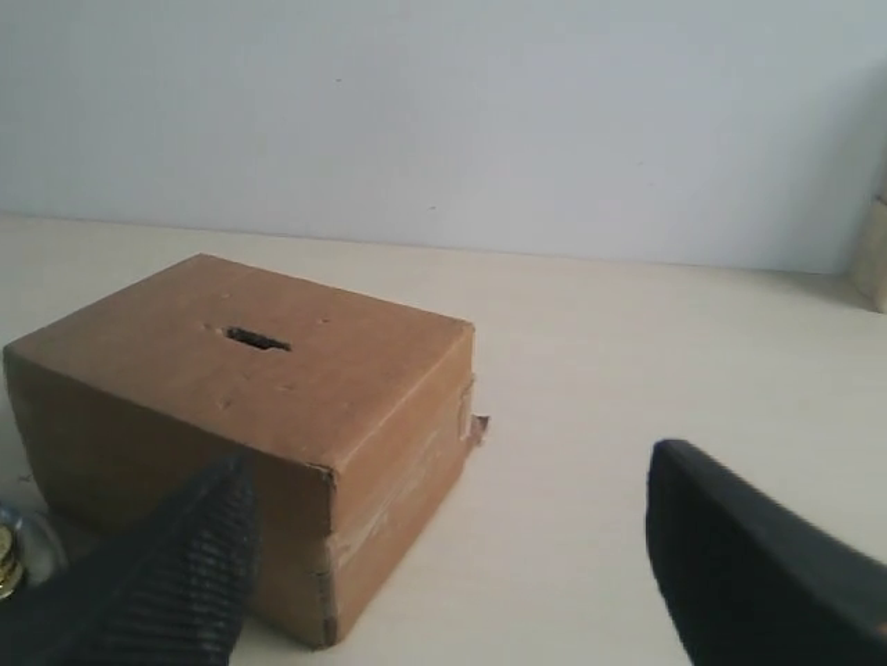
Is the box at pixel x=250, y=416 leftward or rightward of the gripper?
Left.
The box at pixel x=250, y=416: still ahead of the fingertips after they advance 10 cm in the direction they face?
Yes.
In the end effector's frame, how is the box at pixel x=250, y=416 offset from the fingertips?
Left by 8.1 cm, down by 7.1 cm, forward by 15.5 cm.
